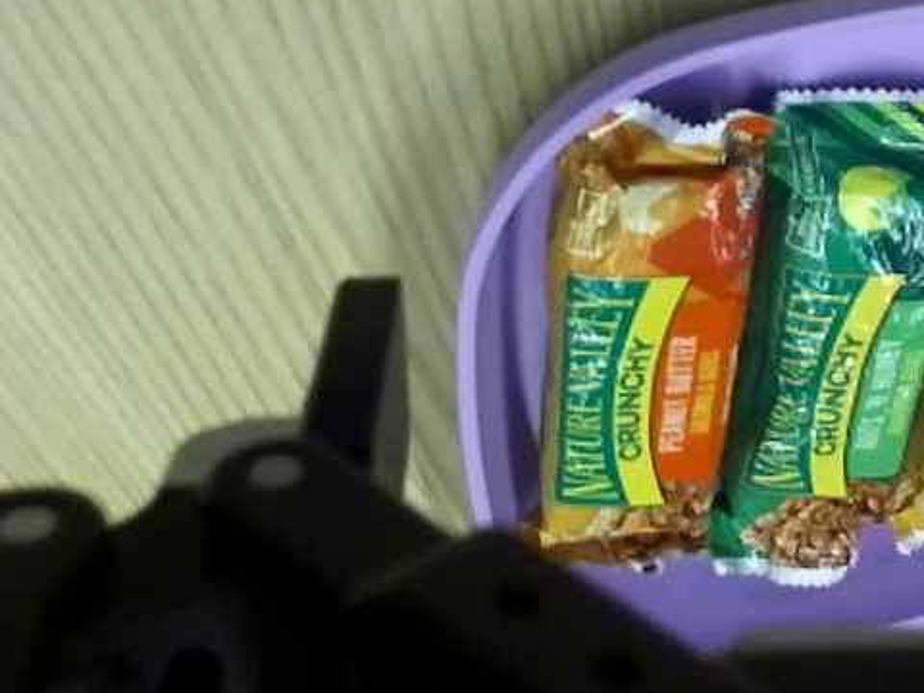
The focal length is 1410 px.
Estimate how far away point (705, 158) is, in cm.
28.2
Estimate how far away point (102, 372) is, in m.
0.314
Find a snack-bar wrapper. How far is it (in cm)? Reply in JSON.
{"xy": [657, 176], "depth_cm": 28.0}
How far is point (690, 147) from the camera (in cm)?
28.1
